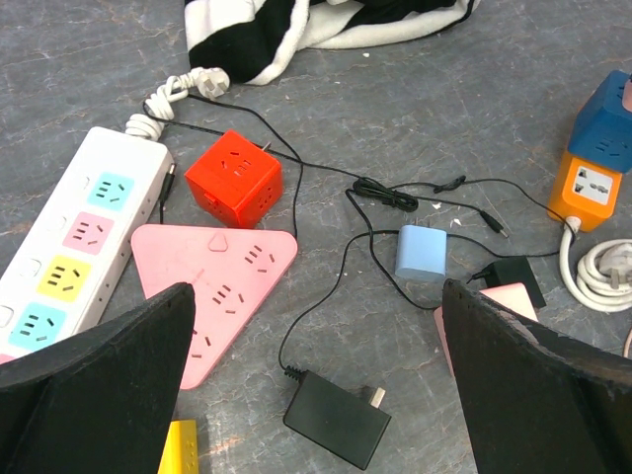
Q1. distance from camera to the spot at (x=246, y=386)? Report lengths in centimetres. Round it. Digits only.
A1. 35

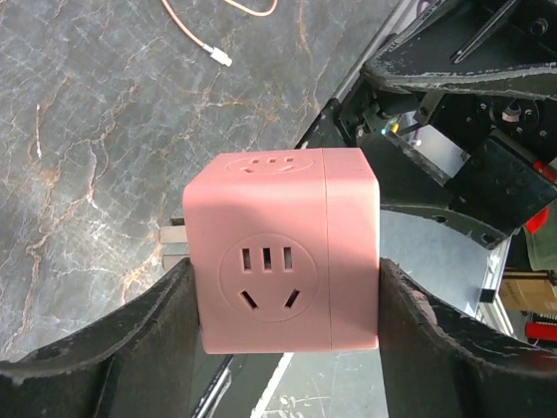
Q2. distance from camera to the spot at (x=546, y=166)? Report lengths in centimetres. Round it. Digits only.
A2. 23

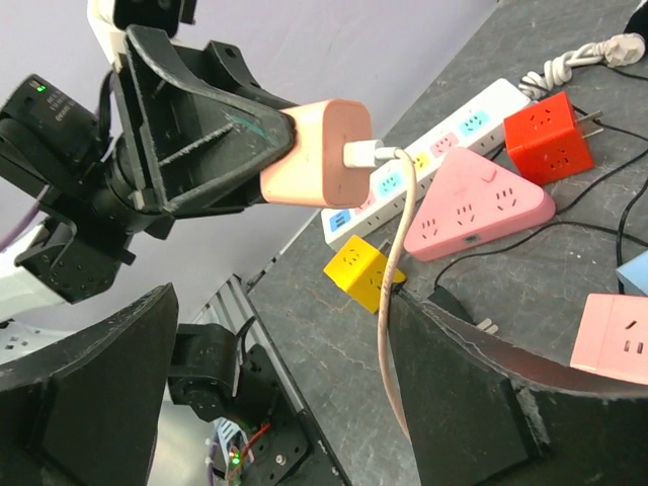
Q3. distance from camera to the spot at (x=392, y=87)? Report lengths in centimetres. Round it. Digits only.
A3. 80

